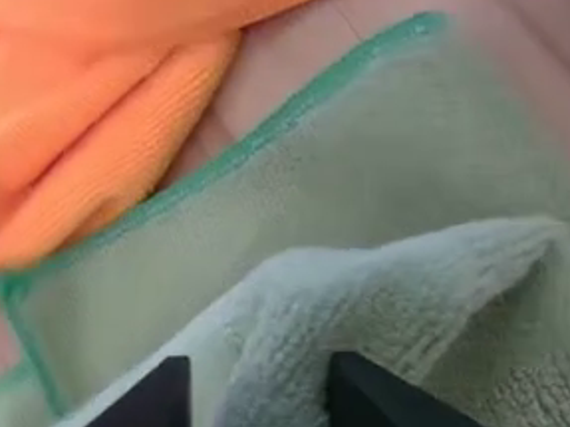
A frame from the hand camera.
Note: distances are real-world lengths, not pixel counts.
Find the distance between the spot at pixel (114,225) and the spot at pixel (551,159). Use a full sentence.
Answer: The spot at pixel (551,159) lies at a distance from the spot at pixel (114,225) of about 130 mm.
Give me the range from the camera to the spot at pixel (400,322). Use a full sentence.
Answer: In this image, the depth of the spot at pixel (400,322) is roughly 112 mm.
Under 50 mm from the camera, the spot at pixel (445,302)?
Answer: Nope.
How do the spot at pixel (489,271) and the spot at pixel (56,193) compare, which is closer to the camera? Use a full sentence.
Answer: Between the spot at pixel (489,271) and the spot at pixel (56,193), the one closer to the camera is the spot at pixel (489,271).
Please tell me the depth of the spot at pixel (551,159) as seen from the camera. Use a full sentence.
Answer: The photo places the spot at pixel (551,159) at a depth of 156 mm.
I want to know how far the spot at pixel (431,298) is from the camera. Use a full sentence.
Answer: The range from the camera to the spot at pixel (431,298) is 114 mm.
